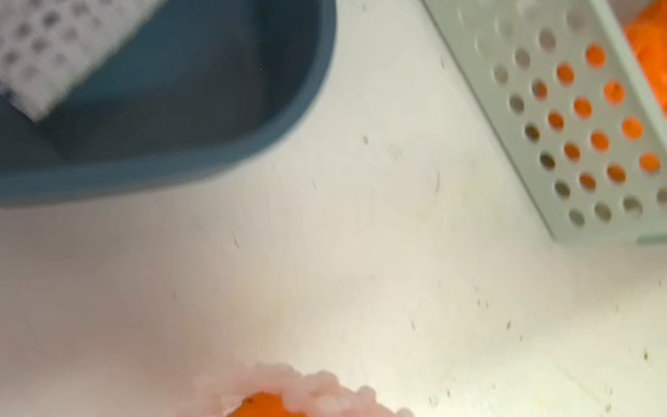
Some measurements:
closer to camera: the point at <368, 352> or the point at <621, 334>?
=> The point at <368, 352>
Please verify whether the lens is less than 290 millimetres from the point at <16, 396>. Reply YES or NO.
=> YES
The point at <485, 196>: less than 100 millimetres from camera? Reply YES or NO.
=> NO
Compute the depth of the point at <634, 371> in camera coordinates. Use mm.
=> 262 millimetres
How far away does the point at <519, 104> sit from the point where this was shot, in mm?
=> 239 millimetres
What's the distance from my viewpoint to the point at <445, 214>, in mm?
=> 241 millimetres
